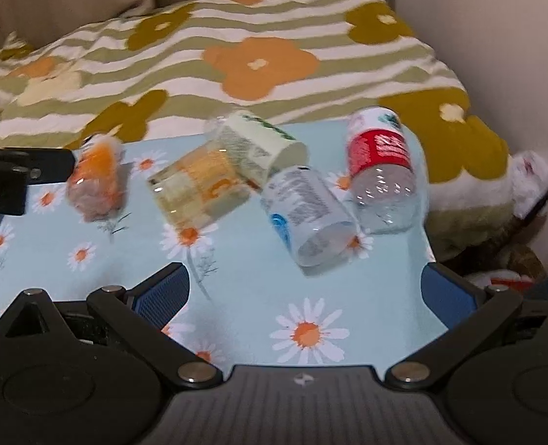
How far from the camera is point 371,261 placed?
1.085ft

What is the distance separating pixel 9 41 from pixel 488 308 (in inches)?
79.84

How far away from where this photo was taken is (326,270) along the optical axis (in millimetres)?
332

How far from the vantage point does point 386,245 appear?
0.336m

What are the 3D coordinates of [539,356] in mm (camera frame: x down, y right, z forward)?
(27, 49, 52)

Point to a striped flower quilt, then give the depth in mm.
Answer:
[248,47], 909 mm

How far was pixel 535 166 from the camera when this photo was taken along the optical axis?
0.661 metres

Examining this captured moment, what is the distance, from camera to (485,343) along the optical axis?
0.213 ft

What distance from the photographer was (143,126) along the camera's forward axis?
2.417 ft

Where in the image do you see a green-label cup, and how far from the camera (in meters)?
(259,143), 0.351 meters

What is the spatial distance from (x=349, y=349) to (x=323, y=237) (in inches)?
3.84

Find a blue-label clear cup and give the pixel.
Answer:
(308,213)

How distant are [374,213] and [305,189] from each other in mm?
69

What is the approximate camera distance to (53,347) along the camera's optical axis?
2.40 inches

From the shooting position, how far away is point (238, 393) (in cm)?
5.6

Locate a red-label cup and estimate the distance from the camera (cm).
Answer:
(381, 168), 31.7 cm

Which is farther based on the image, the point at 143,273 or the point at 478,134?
the point at 478,134

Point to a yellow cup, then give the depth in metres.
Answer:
[198, 189], 0.345 metres

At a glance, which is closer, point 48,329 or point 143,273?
point 48,329

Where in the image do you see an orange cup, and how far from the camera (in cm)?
(98, 178), 36.6 cm

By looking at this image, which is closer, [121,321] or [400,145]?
[121,321]

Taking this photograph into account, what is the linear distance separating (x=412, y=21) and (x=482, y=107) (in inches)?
19.80

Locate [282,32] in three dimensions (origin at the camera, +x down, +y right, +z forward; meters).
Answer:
(-0.545, 0.018, 0.950)
